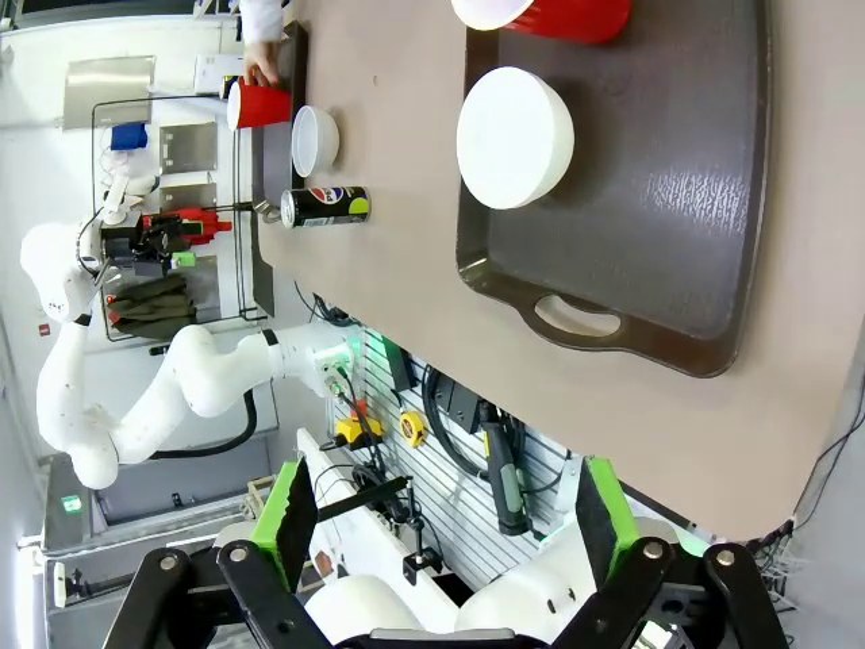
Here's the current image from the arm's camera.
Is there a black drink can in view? Yep.
